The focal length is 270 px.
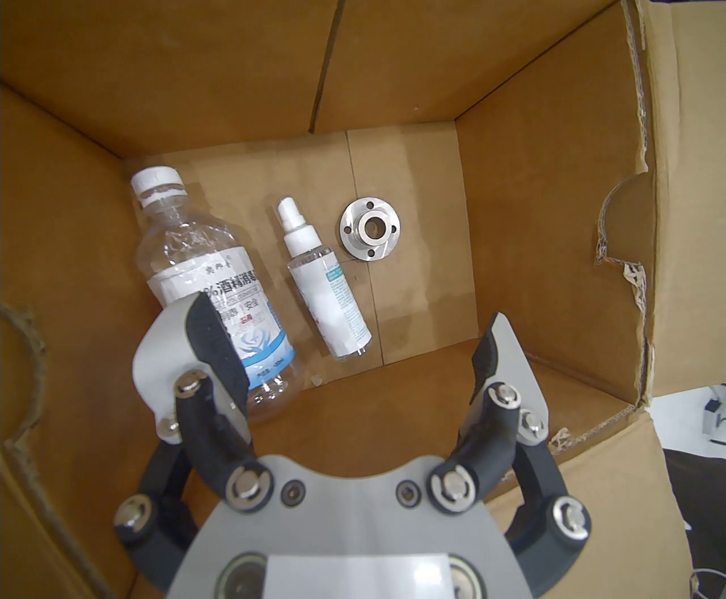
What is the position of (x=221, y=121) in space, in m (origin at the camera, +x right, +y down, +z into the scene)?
(-0.092, -0.125, 0.182)

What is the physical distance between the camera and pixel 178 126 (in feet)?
0.57

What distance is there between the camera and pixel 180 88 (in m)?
0.14

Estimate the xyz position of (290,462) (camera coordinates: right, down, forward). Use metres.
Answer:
(-0.015, 0.038, 0.062)

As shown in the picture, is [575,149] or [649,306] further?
[575,149]

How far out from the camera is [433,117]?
0.812ft

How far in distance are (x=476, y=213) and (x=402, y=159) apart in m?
0.09

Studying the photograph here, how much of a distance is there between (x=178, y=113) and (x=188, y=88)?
0.091ft

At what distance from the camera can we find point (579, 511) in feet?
0.20

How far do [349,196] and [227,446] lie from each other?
227 mm

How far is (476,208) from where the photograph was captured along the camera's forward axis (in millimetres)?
266

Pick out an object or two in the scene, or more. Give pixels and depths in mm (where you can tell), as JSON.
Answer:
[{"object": "round metal flange", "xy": [370, 228], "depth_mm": 252}, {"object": "clear bottle", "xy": [210, 273]}, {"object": "small spray bottle", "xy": [326, 295], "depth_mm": 214}]

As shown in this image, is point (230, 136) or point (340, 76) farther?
point (230, 136)

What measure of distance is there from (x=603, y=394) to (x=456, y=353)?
0.12m

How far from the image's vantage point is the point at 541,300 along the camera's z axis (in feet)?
0.71

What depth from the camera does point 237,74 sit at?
0.14 meters

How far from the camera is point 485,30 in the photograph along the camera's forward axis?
0.474 feet

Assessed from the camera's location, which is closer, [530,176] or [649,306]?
[649,306]
